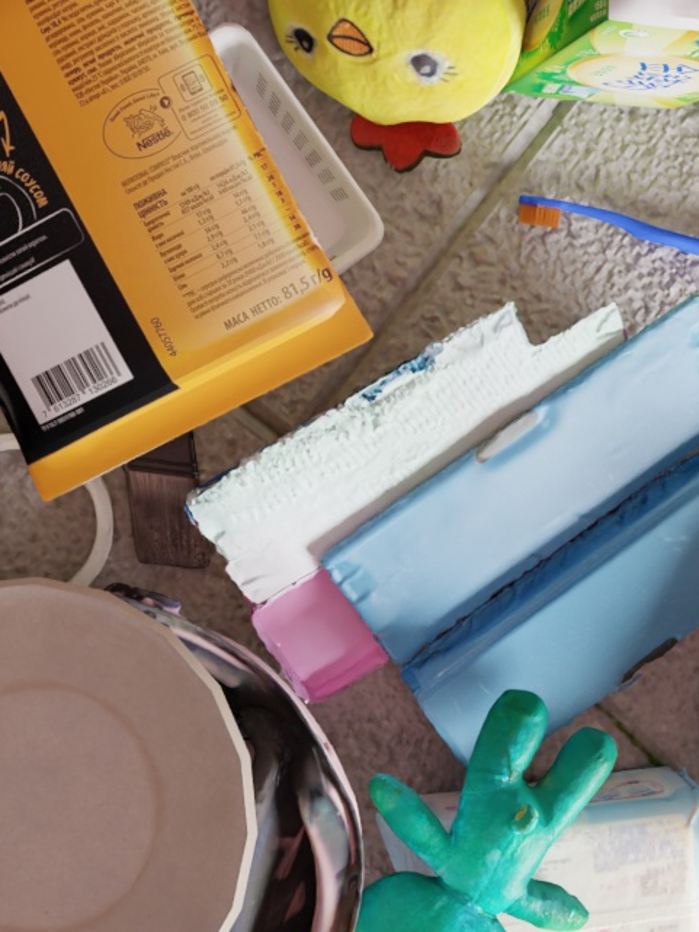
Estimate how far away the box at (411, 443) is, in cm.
65.9
